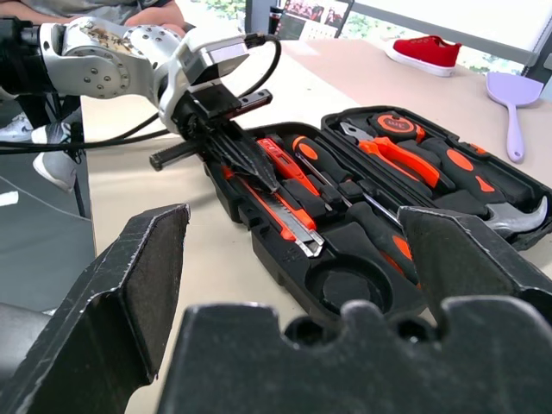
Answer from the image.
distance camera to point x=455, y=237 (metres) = 0.074
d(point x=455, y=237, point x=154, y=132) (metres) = 0.378
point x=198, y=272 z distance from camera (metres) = 0.244
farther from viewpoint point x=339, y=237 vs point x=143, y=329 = point x=339, y=237
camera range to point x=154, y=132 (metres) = 0.396
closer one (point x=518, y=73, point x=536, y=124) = point x=536, y=124
